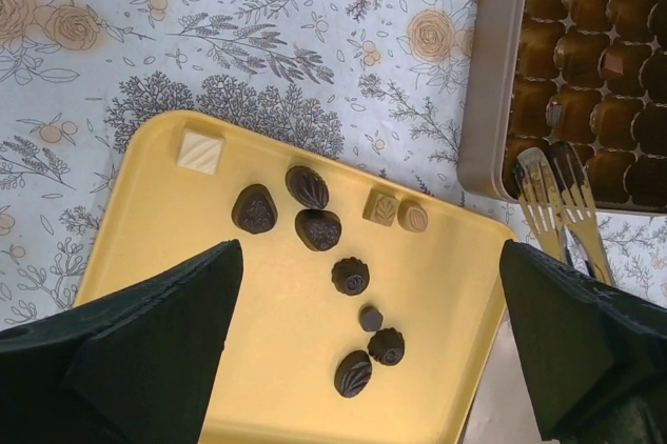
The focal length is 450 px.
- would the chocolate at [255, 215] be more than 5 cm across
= Nope.
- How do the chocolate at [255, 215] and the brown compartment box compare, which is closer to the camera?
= chocolate
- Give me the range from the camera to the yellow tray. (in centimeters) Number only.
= 37.3
